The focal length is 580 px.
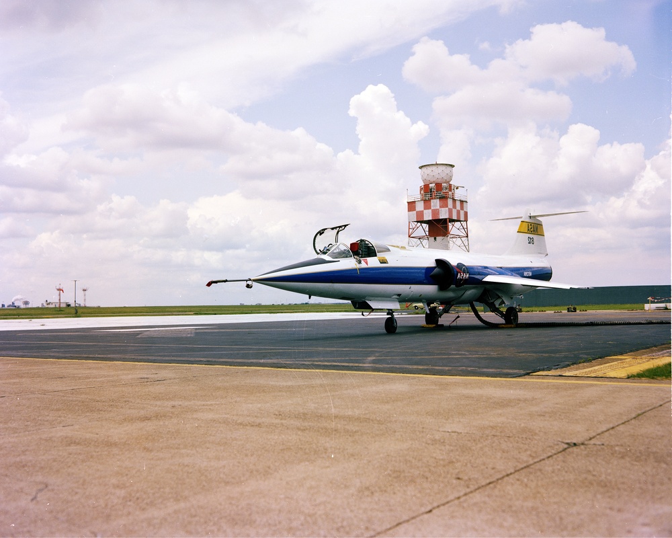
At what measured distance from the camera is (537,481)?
372cm

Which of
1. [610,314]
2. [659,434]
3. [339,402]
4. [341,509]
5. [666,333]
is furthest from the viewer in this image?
[610,314]

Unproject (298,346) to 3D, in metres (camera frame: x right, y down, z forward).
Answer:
(-1.08, 2.20, 16.39)

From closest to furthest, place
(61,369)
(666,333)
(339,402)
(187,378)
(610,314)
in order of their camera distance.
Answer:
(339,402) → (187,378) → (61,369) → (666,333) → (610,314)

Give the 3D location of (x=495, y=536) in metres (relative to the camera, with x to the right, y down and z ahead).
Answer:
(0.81, 1.36, 2.92)

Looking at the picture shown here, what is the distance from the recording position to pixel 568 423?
5422 millimetres

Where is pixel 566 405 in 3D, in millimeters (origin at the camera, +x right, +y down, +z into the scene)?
(2550, 1508, 6395)

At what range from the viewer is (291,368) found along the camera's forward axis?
35.8 feet

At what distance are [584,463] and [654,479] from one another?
1.54 feet

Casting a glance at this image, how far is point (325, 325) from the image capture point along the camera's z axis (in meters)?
31.9

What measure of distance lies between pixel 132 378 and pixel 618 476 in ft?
27.1

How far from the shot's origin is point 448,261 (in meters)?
23.6

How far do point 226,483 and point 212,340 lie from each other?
52.9 ft

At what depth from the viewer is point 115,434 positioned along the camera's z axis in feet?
17.8

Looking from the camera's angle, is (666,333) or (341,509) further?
(666,333)

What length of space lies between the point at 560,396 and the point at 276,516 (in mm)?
4859

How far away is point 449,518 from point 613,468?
1514mm

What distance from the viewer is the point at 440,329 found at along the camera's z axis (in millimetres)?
25031

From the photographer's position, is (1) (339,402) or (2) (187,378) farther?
(2) (187,378)

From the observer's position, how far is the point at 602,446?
454cm

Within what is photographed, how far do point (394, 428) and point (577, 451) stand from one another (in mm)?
1644

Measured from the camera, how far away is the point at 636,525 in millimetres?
3018

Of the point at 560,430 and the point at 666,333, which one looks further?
the point at 666,333
